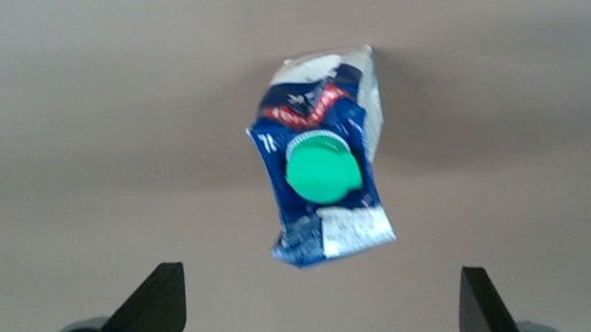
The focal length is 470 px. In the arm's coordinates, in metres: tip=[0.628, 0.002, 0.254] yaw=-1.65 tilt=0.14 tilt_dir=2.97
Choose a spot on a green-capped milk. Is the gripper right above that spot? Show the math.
Green-capped milk: at (321, 171)
Spot straight below the gripper: (335, 199)
Offset right in the picture: about -0.006 m
Offset up in the picture: about 0.015 m
Picture right, in the arm's axes = (cos(yaw), sin(yaw)) = (cos(-1.65), sin(-1.65)) = (-0.079, -0.997)
Picture up, in the arm's axes = (-sin(yaw), cos(yaw)) = (0.997, -0.079)
Move = offset right * picture right + offset up * picture up = -0.006 * (-0.079, -0.997) + 0.015 * (0.997, -0.079) = (0.015, 0.005) m
Goal = tip + move = (0.628, 0.002) + (0.015, 0.005) = (0.643, 0.007) m
Length of the move = sqrt(0.015^2 + 0.005^2) = 0.016 m
Lined up (within 0.02 m)? 0.016 < 0.02, so yes
